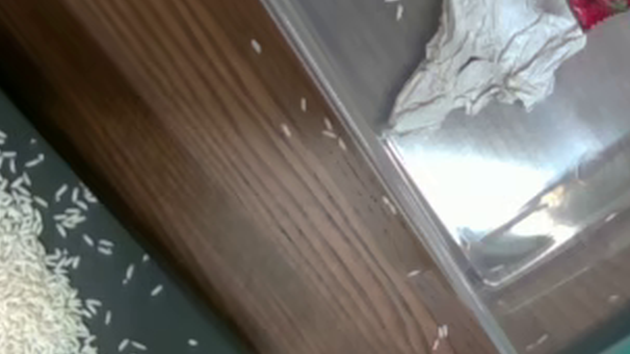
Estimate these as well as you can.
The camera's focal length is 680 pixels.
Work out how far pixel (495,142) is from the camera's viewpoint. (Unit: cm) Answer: about 32.4 centimeters
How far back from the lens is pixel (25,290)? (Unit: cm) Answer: about 32.6 centimeters
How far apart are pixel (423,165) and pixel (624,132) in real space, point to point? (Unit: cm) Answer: about 10.5 centimeters
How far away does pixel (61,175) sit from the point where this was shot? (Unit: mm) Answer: about 318 millimeters
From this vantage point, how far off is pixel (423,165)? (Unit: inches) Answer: about 12.8 inches
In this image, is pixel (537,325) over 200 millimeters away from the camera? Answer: yes
